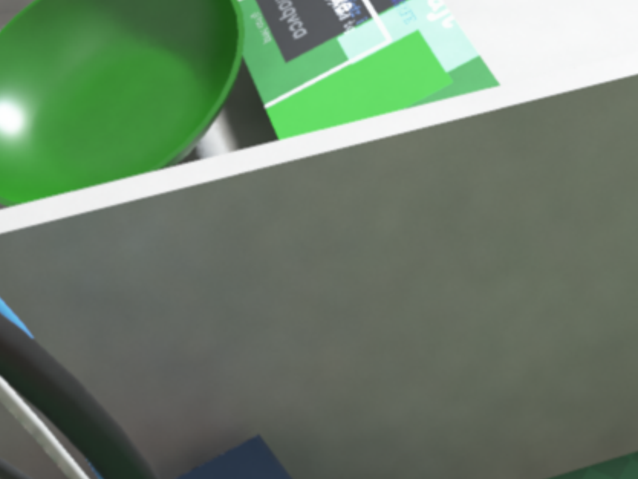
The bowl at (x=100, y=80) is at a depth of 61.9 cm.
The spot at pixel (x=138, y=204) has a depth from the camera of 31.6 cm.
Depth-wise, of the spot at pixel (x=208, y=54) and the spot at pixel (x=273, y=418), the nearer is the spot at pixel (x=273, y=418).
